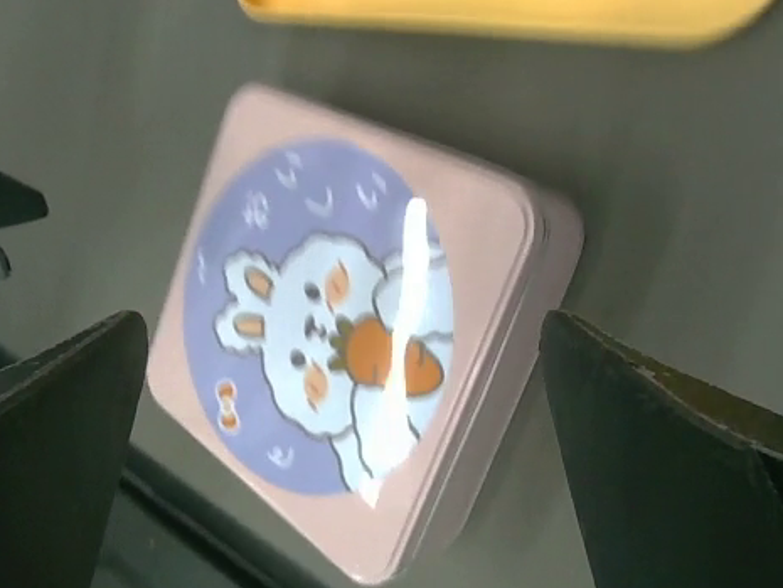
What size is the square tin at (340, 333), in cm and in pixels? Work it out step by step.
Real span ≈ 17.8 cm
Edges: (270, 503), (420, 141)
Apparent span = √((420 - 270)² + (503 - 141)²) = 392 px
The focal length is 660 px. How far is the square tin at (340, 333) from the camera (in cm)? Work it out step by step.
Depth = focal length · real span / apparent span = 660 · 17.8 / 392 = 30.0 cm
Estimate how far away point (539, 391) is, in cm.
29.4
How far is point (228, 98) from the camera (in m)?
0.429
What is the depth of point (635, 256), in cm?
27.3
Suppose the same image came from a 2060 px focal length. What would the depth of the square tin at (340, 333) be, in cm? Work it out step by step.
Depth = focal length · real span / apparent span = 2060 · 17.8 / 392 = 93.5 cm
